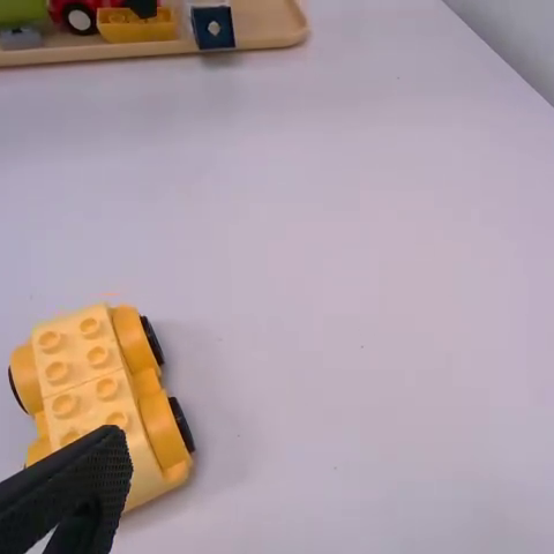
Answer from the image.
Estimate how far the toy car near (85, 374) sits to the left or right of the gripper tips. [meters] Answer in JSON. Positive means right. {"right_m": -0.11}
What's the approach distance from the fingertips to the toy car near (85, 374) (meters)? Answer in JSON. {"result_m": 0.08}
